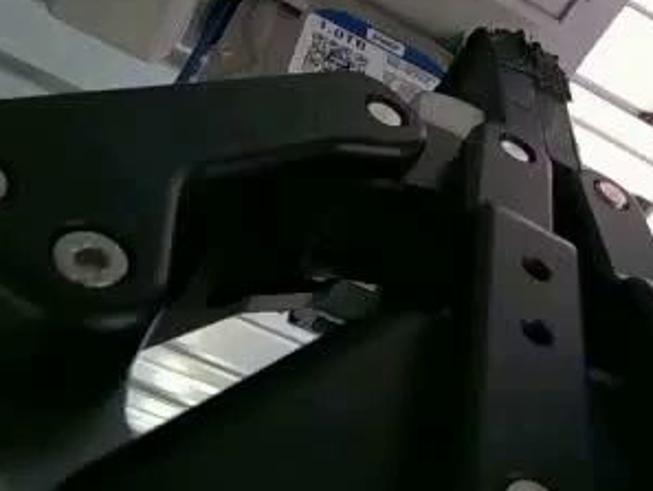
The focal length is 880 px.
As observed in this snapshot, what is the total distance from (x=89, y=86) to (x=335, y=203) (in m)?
0.301

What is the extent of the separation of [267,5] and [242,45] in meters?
0.030

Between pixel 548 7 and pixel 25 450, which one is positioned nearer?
pixel 25 450

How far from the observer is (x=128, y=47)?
19.9 centimetres

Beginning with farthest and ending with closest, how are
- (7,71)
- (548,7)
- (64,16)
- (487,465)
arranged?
(7,71), (548,7), (64,16), (487,465)

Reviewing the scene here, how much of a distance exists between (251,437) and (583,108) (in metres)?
0.315

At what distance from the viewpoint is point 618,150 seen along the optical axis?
366 mm

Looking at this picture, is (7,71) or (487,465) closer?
(487,465)

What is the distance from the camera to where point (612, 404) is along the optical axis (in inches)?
3.60

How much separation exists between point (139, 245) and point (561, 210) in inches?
2.49

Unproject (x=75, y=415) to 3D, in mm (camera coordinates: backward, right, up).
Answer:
(-75, -20, -13)

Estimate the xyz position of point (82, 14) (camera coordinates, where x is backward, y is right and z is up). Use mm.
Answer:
(-196, -53, 51)

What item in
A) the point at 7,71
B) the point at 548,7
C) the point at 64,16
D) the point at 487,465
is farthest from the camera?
the point at 7,71

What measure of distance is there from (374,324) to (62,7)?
0.138 m

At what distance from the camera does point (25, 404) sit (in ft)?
0.241

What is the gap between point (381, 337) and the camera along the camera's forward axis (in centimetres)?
8.6

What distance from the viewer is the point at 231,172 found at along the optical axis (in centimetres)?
9.3

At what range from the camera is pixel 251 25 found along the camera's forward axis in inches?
11.00

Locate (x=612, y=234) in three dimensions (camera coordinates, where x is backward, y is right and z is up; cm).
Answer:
(-11.0, 3.7, 0.1)

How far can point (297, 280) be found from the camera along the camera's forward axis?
0.108 metres

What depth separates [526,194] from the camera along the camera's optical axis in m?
0.107

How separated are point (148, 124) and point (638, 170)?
321mm

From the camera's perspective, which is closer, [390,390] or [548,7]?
[390,390]
